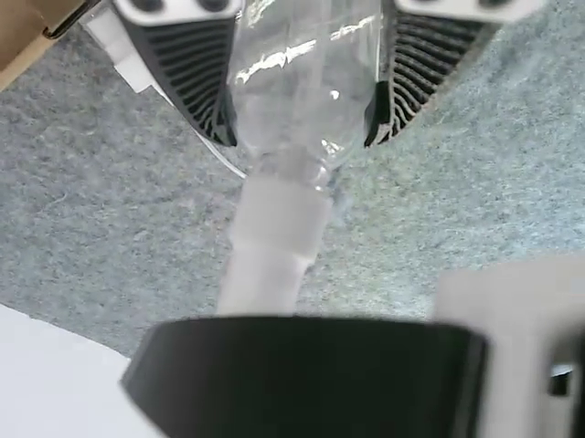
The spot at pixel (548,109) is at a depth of 240 mm.
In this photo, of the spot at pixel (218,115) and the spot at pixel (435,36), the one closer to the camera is the spot at pixel (435,36).
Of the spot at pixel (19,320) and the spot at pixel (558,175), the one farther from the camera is the spot at pixel (19,320).
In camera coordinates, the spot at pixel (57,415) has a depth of 373 mm.
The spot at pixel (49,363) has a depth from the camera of 386 mm.
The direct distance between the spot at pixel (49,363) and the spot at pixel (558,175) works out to 444 mm.
